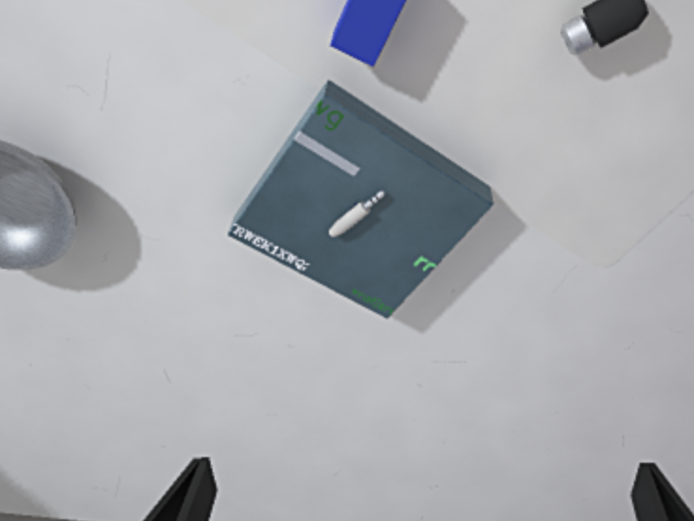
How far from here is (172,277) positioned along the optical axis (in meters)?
0.440

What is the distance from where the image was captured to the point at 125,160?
39.2 centimetres

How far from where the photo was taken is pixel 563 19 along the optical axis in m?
0.323

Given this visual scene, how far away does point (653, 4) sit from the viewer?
0.314m

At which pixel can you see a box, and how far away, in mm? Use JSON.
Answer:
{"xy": [348, 175], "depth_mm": 361}

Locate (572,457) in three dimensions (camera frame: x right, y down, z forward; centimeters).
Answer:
(18.2, 16.0, 52.6)

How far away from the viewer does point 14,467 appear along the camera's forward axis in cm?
56.6

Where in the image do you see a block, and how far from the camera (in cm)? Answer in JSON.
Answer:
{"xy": [375, 4], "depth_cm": 30.5}

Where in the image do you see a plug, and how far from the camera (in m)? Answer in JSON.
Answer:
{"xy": [354, 215], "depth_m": 0.368}

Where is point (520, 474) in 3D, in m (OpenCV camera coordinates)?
(0.143, 0.177, 0.542)

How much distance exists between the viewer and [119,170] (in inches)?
15.60

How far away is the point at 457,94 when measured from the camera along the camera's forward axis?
0.351 meters

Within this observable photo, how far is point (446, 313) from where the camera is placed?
0.443 m
